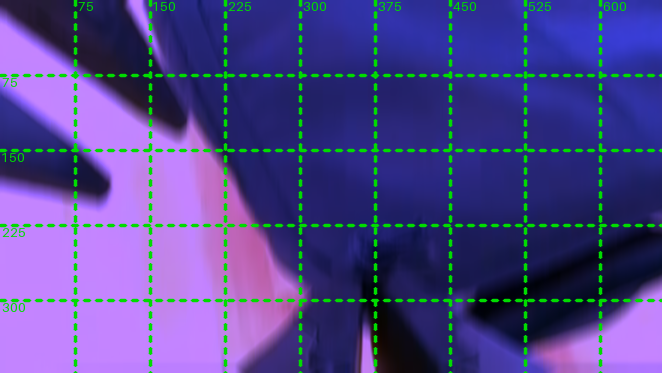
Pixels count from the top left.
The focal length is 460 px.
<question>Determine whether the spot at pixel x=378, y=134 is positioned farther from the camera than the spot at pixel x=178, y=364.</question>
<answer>No.</answer>
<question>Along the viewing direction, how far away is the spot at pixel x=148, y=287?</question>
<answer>Approx. 26.3 centimetres.</answer>
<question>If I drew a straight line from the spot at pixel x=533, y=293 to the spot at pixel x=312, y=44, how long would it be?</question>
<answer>Approx. 12.7 centimetres.</answer>
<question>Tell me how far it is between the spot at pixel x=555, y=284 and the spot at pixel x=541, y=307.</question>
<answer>Approx. 0.9 centimetres.</answer>
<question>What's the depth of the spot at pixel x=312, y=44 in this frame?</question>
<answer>Approx. 19.0 centimetres.</answer>
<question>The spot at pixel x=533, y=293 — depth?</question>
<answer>Approx. 15.4 centimetres.</answer>
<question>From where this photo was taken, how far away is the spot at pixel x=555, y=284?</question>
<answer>Approx. 15.5 centimetres.</answer>
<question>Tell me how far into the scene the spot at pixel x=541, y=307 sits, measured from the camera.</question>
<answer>Approx. 15.3 centimetres.</answer>
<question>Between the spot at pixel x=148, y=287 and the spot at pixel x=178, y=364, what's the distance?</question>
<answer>Approx. 4.8 centimetres.</answer>
